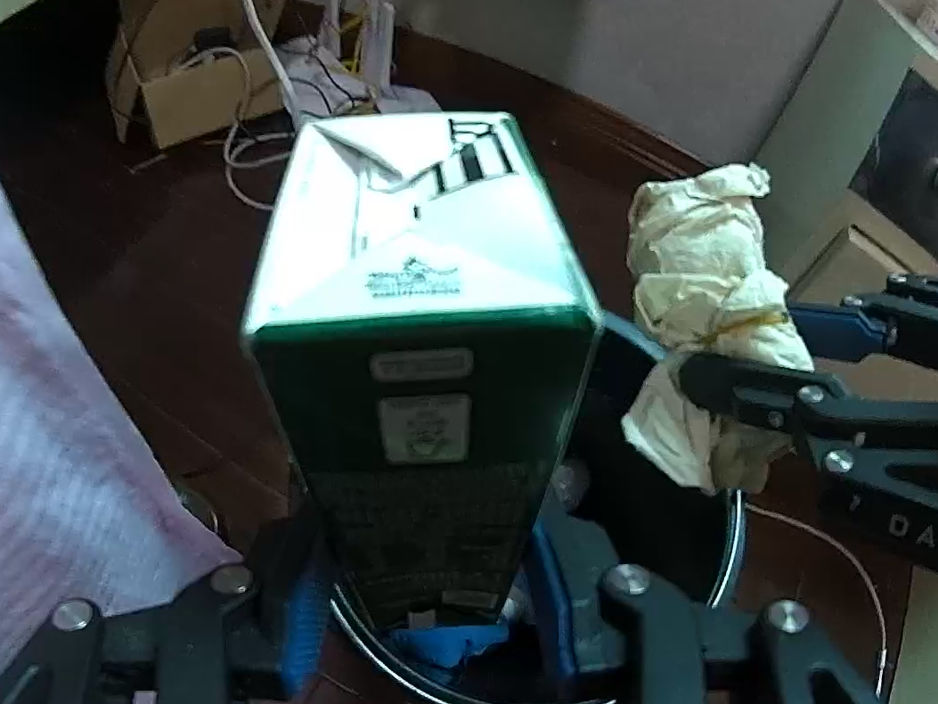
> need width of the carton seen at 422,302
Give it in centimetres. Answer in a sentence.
The real width of the carton seen at 422,302 is roughly 4.0 centimetres.
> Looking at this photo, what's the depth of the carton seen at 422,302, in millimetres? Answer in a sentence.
From where the picture was taken, the carton seen at 422,302 is about 57 millimetres away.
